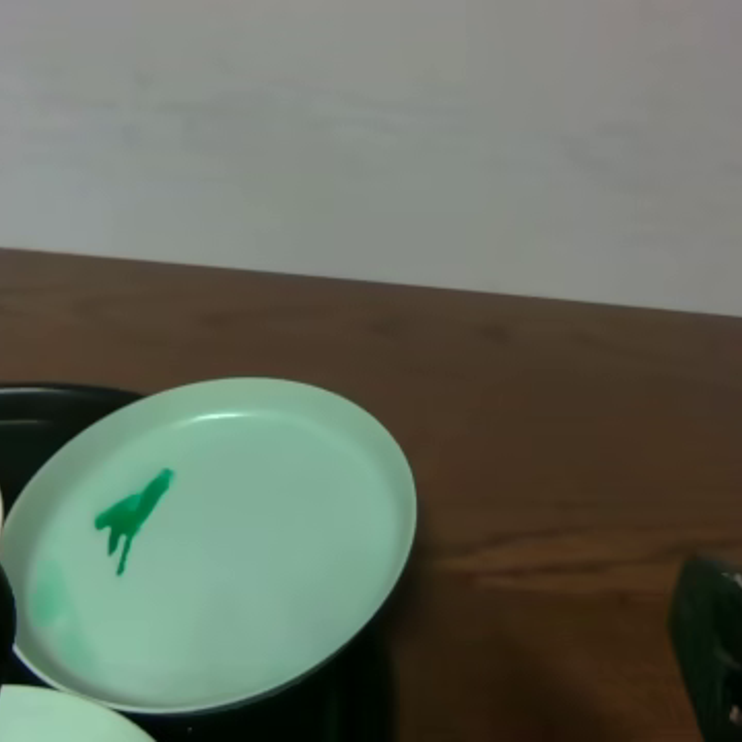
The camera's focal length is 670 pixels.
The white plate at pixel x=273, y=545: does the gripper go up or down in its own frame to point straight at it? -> down
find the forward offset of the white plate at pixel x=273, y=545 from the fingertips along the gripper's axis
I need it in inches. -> 6.7
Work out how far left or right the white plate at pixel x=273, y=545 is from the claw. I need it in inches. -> left by 1.0
